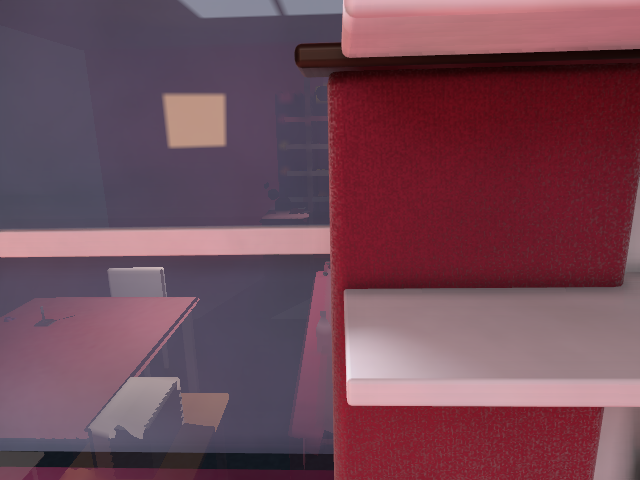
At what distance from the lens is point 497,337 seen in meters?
0.50

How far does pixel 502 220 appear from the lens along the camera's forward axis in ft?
2.07

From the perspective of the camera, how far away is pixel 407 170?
2.033 ft

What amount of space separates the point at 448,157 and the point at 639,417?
596mm

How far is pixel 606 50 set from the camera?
536mm

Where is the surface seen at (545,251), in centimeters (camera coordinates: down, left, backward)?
(1.7, -32.7, -64.0)

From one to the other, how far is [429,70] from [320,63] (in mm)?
150

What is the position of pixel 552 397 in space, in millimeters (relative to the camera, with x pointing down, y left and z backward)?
(150, -221, -420)

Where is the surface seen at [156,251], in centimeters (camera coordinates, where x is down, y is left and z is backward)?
(2.5, 36.1, -97.5)

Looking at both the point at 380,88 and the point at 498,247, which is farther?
the point at 498,247

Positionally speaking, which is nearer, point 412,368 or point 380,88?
point 412,368

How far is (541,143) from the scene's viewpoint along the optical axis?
0.60 metres

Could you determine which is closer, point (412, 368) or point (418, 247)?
point (412, 368)

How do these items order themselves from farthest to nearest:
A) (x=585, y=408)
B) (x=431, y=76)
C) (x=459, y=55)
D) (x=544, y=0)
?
(x=585, y=408), (x=431, y=76), (x=459, y=55), (x=544, y=0)

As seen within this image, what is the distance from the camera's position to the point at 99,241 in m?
0.97

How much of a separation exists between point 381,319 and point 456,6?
35.5 centimetres

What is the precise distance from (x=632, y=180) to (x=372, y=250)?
0.37m

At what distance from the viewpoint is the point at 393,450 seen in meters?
0.73

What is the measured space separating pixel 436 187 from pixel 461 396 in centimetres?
30.2

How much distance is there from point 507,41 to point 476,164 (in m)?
0.18

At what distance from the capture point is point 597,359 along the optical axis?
45.1 cm

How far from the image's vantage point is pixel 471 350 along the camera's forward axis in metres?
0.47

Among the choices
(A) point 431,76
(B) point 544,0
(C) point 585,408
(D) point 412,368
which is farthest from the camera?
(C) point 585,408
